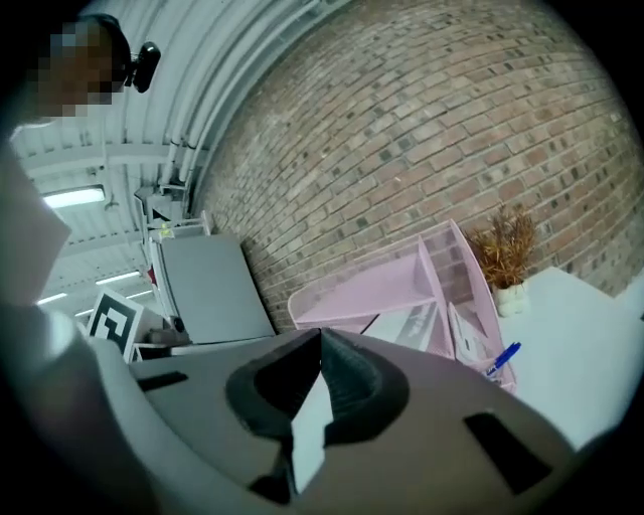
the surface at [404, 323] vs the surface at [288, 277] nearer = surface at [404, 323]
the surface at [228, 155] farther than the surface at [316, 202] by (millimetres) = 355
the surface at [431, 205] z-depth (millimetres) = 415
